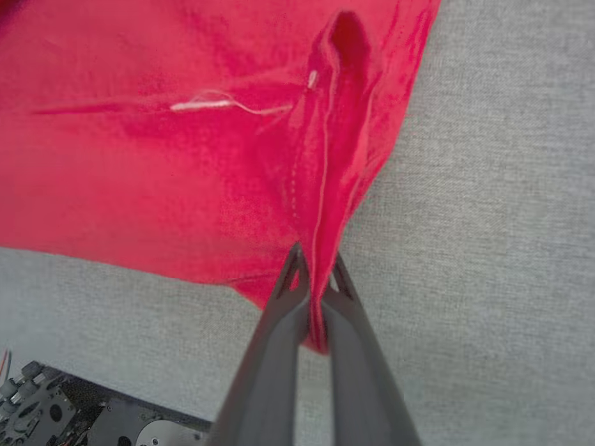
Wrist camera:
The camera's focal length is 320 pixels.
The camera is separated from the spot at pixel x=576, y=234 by 12 cm.
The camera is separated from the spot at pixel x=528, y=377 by 13 cm.
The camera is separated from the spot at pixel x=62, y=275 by 19 cm.
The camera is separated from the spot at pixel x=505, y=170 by 13 cm.
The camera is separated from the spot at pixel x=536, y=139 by 12 cm.
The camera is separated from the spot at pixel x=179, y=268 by 16 cm.
